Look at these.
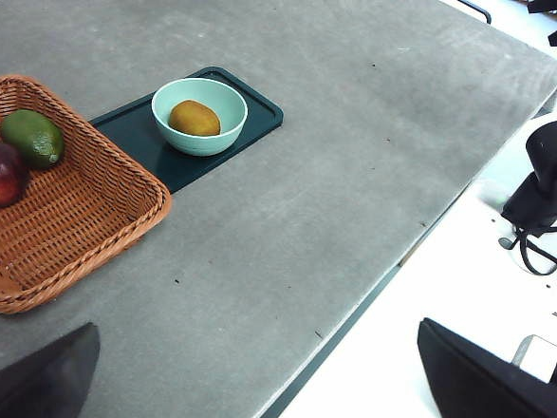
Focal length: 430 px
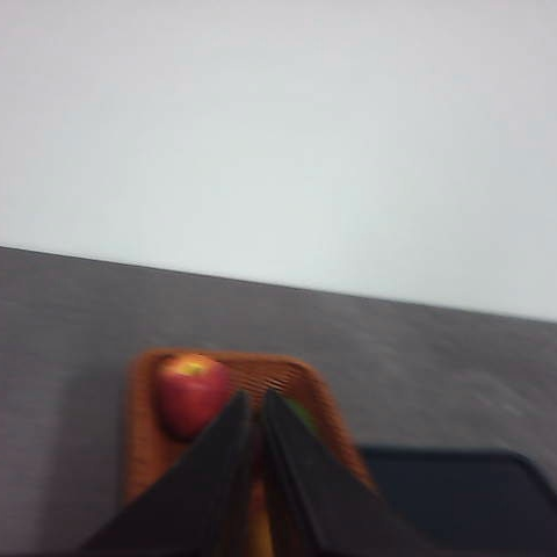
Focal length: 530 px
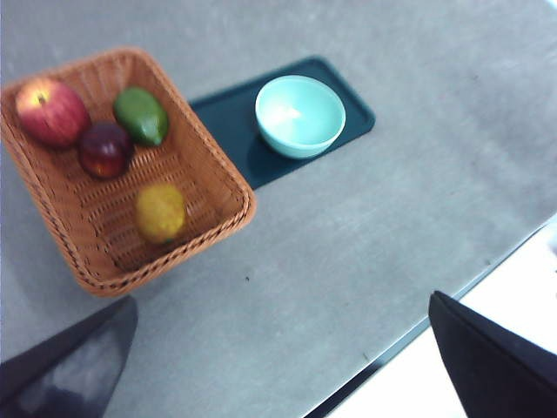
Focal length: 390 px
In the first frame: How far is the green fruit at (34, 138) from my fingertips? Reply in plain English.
Close to 44.7 cm.
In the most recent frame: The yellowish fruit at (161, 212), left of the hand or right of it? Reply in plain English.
Left, I think.
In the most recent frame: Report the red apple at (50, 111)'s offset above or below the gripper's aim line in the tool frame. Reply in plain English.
Go 1.9 cm up.
